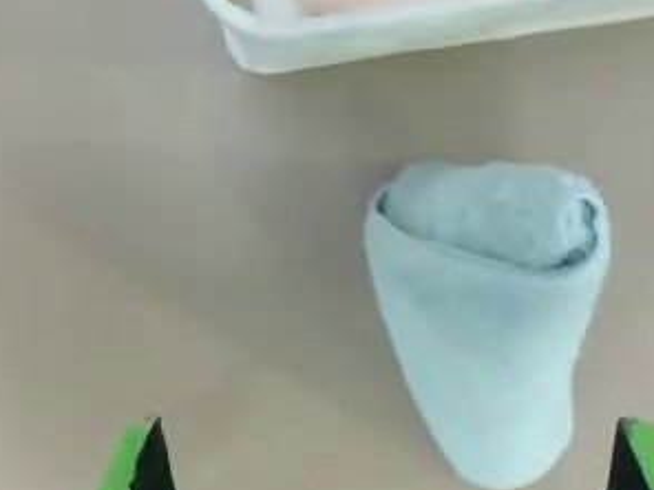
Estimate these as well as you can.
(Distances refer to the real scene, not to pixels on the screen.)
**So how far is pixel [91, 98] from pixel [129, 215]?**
6.5 cm

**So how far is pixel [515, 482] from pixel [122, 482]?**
34.0 cm

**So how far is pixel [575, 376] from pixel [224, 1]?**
30.0 cm

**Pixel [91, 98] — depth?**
40.6 cm

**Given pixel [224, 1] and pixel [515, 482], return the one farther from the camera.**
pixel [515, 482]

